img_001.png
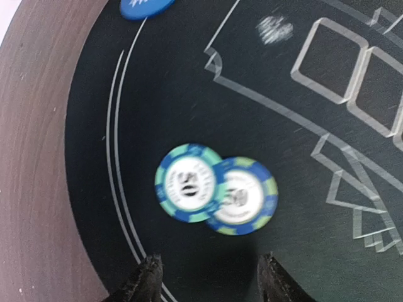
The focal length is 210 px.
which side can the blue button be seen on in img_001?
left
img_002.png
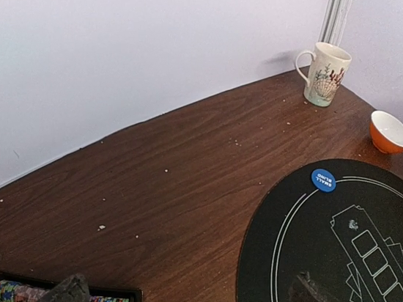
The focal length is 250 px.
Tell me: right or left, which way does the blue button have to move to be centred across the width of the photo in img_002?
left
